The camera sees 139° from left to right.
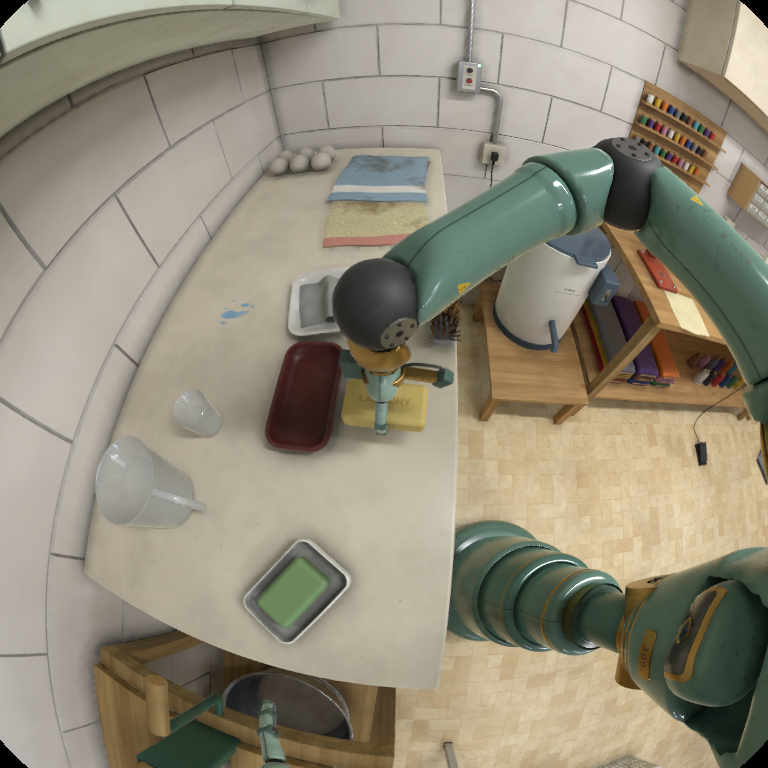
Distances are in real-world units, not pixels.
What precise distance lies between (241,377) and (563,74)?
1348mm

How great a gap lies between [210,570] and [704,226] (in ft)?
2.08

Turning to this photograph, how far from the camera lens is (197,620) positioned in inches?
11.76

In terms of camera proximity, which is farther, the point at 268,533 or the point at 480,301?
the point at 480,301

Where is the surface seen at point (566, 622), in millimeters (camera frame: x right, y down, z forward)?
(294, 384, 345)

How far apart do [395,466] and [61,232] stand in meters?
0.65

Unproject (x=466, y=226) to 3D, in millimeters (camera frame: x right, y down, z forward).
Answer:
(55, -104, 186)

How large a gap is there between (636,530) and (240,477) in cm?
165.7

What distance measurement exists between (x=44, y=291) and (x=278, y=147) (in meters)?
1.04

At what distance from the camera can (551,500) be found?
1.18 meters

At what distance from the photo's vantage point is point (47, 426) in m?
0.29

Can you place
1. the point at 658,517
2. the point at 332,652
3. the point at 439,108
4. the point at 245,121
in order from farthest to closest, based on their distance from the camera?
the point at 658,517, the point at 439,108, the point at 245,121, the point at 332,652

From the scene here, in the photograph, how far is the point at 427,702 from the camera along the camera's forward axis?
79.2 centimetres

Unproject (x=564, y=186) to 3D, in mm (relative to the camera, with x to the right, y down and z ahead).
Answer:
(131, -143, 171)

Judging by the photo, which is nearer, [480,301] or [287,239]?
[287,239]

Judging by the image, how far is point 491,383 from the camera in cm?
117.8

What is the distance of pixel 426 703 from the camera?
0.79 meters

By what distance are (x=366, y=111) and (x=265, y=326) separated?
0.95 meters

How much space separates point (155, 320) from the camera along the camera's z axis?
552mm

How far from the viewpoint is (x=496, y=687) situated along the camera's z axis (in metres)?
0.80

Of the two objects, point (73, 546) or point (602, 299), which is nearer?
point (73, 546)

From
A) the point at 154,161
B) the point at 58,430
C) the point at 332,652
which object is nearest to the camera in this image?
the point at 332,652

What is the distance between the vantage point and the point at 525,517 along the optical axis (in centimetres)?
115.8
